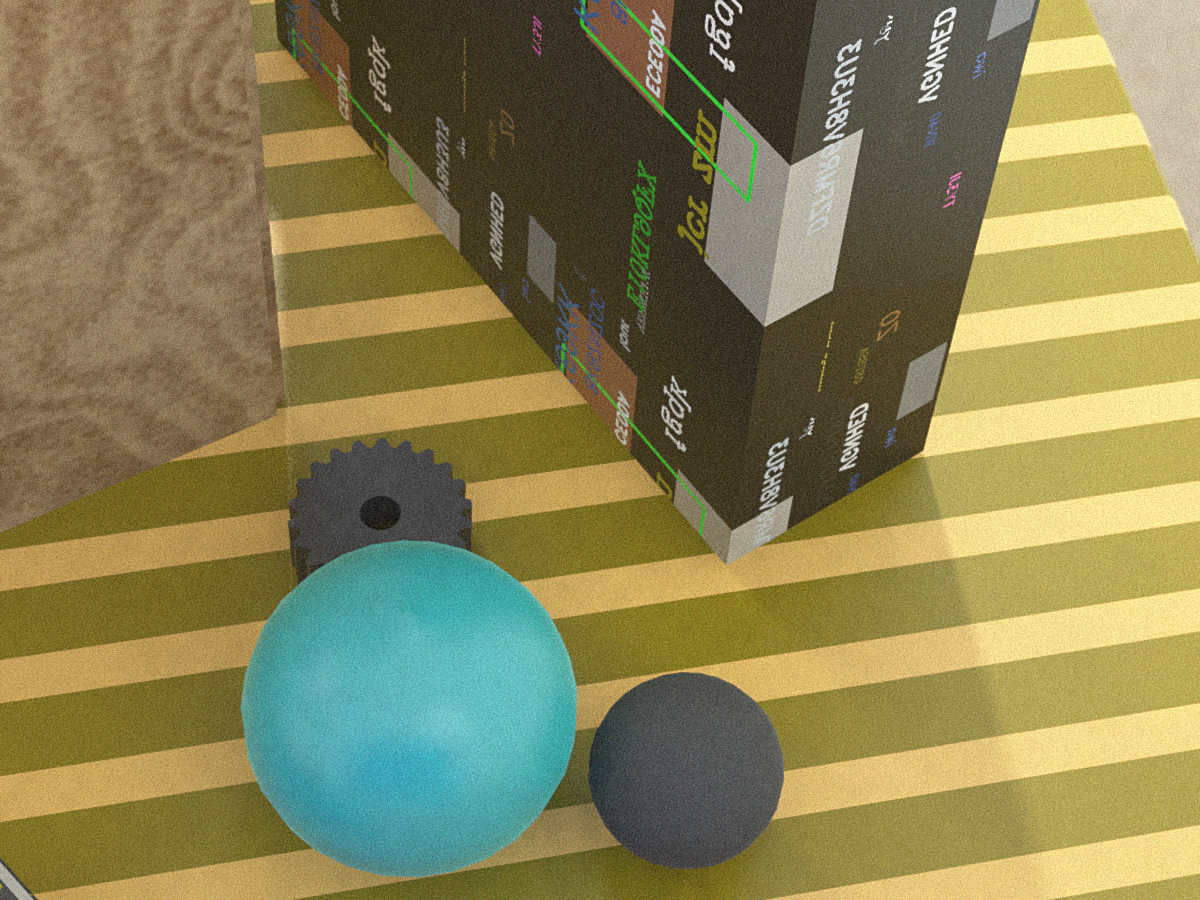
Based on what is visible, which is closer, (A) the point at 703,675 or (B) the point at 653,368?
(A) the point at 703,675

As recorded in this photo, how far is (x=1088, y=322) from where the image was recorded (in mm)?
623

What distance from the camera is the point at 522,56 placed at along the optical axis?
543 millimetres

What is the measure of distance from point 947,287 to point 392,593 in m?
0.14

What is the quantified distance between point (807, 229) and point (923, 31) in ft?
0.15

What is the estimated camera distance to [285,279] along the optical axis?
0.62 m

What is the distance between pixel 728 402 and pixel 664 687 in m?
0.06

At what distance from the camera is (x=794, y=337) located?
0.52m

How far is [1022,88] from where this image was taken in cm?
66.7

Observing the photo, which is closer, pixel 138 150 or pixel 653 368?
pixel 138 150

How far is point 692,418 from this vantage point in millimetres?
555

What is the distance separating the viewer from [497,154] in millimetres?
578

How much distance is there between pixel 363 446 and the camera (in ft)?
1.88

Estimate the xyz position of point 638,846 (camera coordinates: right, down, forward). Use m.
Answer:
(0.008, 0.079, 0.515)

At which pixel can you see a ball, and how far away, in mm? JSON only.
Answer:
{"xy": [686, 770], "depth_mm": 505}

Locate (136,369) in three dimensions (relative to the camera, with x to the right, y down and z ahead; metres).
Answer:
(-0.100, -0.017, 0.555)

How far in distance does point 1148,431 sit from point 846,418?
88 mm

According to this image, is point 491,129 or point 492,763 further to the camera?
point 491,129
